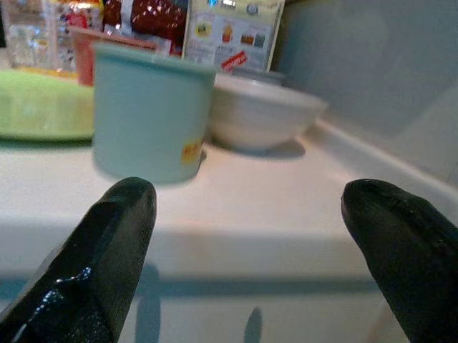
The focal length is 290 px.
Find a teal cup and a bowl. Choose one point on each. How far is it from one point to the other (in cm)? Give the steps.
Teal cup: at (153, 98), depth ≈ 17.5 cm
Bowl: at (256, 116), depth ≈ 26.6 cm
Offset in the image plane ≈ 7.1 cm
Depth offset = 26.6 - 17.5 = 9.1 cm
Straight-line distance = √(offset in the image plane² + depth offset²) = √(7.1² + 9.1²) = 11.5 cm
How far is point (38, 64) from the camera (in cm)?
49.0
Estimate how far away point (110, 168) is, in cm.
19.8
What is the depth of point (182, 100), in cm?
18.1
